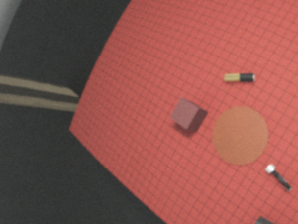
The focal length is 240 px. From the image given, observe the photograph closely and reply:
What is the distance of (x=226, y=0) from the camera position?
42.2cm

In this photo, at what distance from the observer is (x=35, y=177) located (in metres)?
2.127

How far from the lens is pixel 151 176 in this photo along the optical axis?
0.459 m

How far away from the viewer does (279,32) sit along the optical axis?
349mm

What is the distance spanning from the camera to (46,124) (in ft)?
6.778

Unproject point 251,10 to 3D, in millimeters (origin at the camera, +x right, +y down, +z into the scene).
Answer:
(168, -194, 386)

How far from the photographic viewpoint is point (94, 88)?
606 millimetres

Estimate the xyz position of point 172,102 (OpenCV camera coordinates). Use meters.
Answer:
(0.044, -0.017, 0.452)

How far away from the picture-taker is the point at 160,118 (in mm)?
463

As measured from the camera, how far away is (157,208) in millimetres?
441
